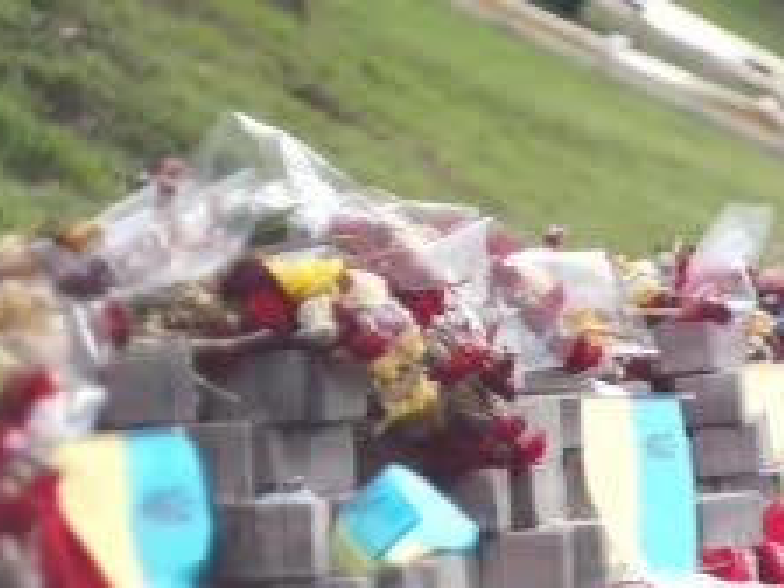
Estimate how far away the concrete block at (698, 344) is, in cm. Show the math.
Edges: (656, 350), (745, 339)
True span ≈ 21.3 cm
Span in the image = √((745 − 656)² + (350 − 339)²) = 90 px
Focal length ≈ 3310 px
Distance from the camera = focal length × true span / span in the image = 3310 × 21.3 / 90 = 783.4 cm
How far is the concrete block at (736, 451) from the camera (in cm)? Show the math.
Edges: (692, 452), (770, 452)
True span ≈ 18.8 cm
Span in the image = 770 − 692 = 78 px
Distance from the camera = focal length × true span / span in the image = 3310 × 18.8 / 78 = 797.8 cm
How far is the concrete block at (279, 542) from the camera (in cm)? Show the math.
Edges: (215, 536), (331, 536)
True span ≈ 17.9 cm
Span in the image = 331 − 215 = 116 px
Distance from the camera = focal length × true span / span in the image = 3310 × 17.9 / 116 = 510.8 cm
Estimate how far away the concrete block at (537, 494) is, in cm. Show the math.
Edges: (550, 451), (549, 524)
True span ≈ 13.7 cm
Span in the image = √((550 − 549)² + (524 − 451)²) = 73 px
Distance from the camera = focal length × true span / span in the image = 3310 × 13.7 / 73 = 621.2 cm
